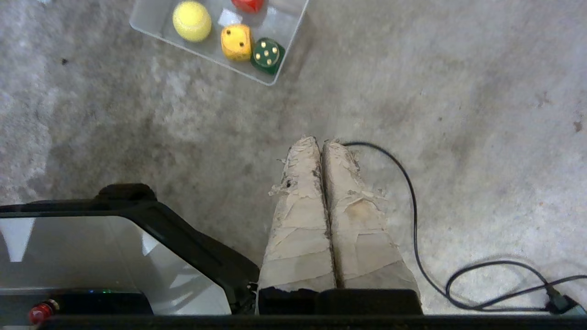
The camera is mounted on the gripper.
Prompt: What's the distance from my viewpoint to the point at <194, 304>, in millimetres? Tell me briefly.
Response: I'd estimate 360 mm.

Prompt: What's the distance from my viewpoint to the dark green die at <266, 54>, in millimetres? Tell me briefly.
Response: I'd estimate 507 mm.

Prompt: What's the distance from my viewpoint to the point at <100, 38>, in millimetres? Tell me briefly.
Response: I'd estimate 568 mm.

